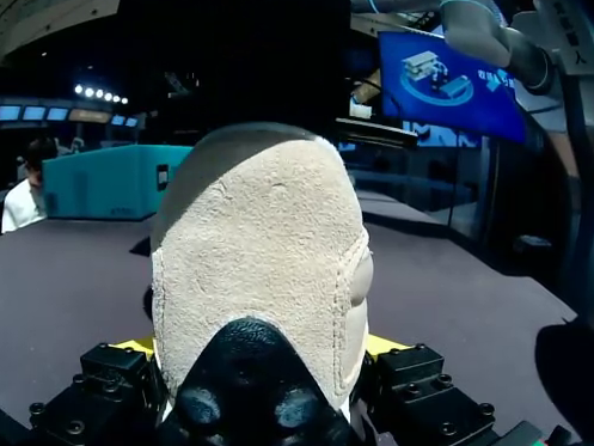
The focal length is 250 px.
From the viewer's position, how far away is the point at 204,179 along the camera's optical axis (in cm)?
7.9

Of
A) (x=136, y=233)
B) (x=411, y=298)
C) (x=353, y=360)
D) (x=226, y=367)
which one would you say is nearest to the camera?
(x=226, y=367)

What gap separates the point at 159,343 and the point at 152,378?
1.7 centimetres

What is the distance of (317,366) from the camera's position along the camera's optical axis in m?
0.072

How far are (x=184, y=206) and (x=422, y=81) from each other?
5.764ft

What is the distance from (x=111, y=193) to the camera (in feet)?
1.232

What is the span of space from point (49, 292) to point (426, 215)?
743mm

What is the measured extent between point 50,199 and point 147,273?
43.5 centimetres

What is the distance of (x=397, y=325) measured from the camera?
0.173 meters

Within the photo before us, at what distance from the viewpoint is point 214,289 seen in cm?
7.3

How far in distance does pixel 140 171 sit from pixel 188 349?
0.419 m

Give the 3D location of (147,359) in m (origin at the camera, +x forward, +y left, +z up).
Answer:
(0.073, 0.055, -0.052)

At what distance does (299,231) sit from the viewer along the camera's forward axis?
79 mm

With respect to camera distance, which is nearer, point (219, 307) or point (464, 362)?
point (219, 307)

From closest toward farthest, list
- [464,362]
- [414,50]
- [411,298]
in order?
[464,362] < [411,298] < [414,50]

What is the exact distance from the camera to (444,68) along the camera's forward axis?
1216 millimetres

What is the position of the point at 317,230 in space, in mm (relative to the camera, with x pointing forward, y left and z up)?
(80, -6, -2)

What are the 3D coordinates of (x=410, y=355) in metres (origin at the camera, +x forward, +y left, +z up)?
(0.080, -0.045, -0.049)

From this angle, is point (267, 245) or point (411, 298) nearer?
point (267, 245)

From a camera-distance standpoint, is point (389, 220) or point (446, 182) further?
point (446, 182)

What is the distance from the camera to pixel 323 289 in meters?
0.077

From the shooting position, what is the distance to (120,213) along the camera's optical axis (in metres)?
0.386

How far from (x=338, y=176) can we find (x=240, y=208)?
3.5 cm
